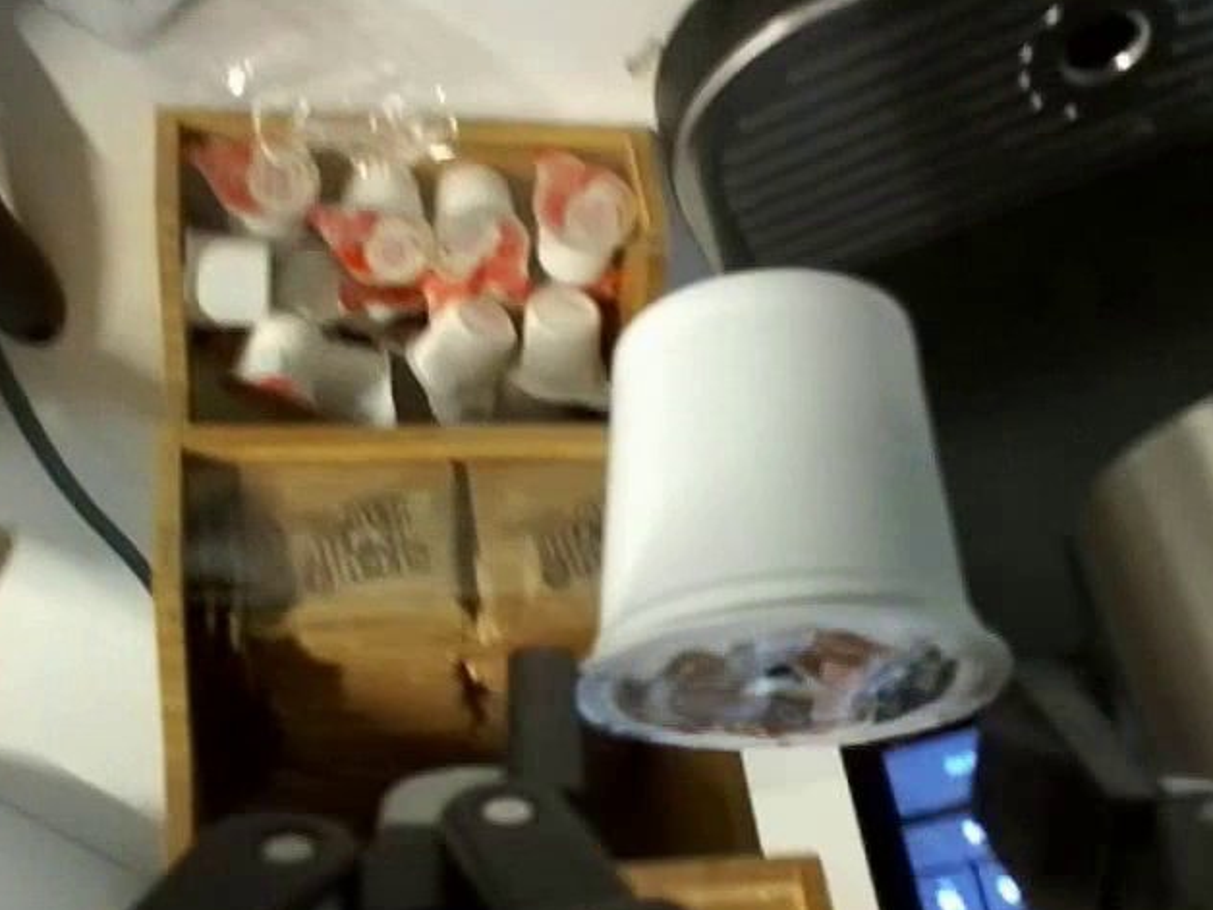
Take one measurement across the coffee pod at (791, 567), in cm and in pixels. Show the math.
True size ~ 6.0 cm
Edges: (780, 269), (798, 744)
Apparent size = sqrt((798 - 780)**2 + (744 - 269)**2) = 475 px
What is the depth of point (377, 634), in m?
0.424
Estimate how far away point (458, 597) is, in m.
0.412
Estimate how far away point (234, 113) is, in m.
0.467
